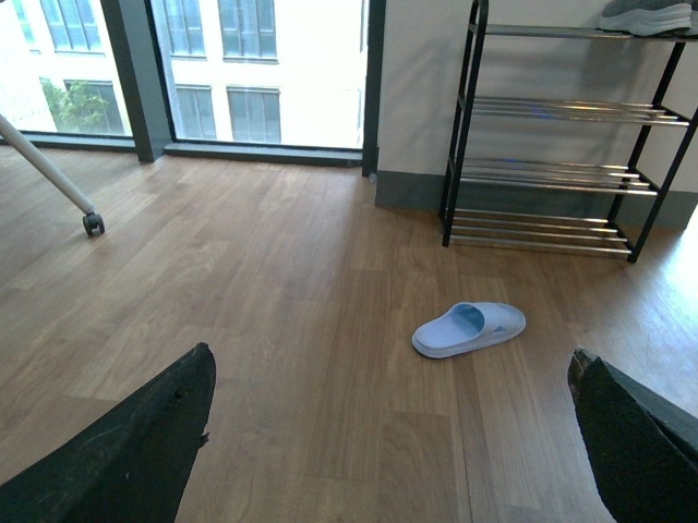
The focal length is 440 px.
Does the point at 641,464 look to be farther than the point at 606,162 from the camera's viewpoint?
No

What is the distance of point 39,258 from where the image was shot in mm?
1098

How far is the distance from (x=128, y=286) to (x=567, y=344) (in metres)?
0.948

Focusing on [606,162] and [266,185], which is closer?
[606,162]

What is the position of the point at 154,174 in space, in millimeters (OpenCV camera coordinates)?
(-734, -352, 1636)

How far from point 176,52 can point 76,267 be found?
1.159 metres

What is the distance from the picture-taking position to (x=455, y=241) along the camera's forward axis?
1.191 meters

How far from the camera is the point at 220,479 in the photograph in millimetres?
605

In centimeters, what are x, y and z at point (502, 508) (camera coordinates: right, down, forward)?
(20.4, 32.0, 57.3)

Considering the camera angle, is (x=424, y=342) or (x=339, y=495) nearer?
(x=339, y=495)

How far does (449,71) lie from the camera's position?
1.154m

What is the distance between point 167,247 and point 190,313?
325 millimetres

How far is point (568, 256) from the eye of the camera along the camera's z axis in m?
1.125

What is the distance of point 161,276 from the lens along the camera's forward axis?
1.032 m

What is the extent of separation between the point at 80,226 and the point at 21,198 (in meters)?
0.363

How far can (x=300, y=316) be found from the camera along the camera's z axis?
0.904m

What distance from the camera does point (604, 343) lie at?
0.840 meters
